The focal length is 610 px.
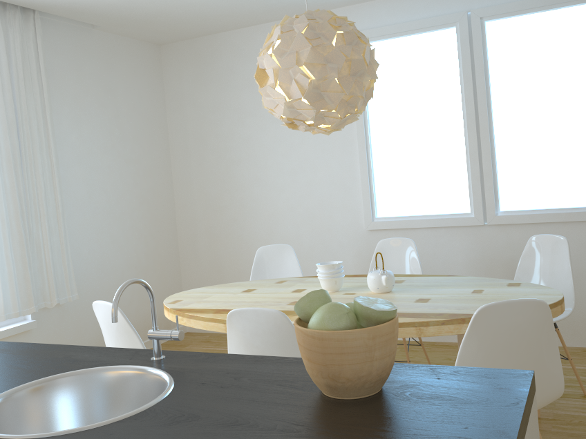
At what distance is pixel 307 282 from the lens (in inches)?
147

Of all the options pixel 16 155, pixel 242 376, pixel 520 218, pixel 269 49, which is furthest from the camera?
pixel 520 218

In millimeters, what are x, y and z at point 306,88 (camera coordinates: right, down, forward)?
(64, -628, 2887)

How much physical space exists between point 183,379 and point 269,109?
6.45 ft

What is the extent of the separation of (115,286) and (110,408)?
3674 millimetres

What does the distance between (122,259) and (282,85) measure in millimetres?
2737

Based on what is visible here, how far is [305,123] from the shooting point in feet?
9.99

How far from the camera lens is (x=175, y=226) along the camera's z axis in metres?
5.76

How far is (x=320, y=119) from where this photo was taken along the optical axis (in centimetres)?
301

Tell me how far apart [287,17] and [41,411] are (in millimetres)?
2310

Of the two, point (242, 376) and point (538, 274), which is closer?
point (242, 376)

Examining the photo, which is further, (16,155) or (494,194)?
(494,194)

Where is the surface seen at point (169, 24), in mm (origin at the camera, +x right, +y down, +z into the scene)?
(-1008, -1595, 4945)

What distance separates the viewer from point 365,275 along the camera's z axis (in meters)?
3.80

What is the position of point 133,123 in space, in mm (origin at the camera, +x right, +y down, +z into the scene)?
(-1384, -835, 5285)

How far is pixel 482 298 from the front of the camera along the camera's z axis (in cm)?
289

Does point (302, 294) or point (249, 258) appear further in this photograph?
point (249, 258)

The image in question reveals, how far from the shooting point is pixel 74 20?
4720 millimetres

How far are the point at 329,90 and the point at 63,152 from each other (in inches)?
100

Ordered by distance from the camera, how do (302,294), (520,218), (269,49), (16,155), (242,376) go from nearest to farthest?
(242,376) < (269,49) < (302,294) < (16,155) < (520,218)

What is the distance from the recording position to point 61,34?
4608mm

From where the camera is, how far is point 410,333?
2.59 m

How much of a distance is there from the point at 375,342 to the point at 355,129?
3.91 meters
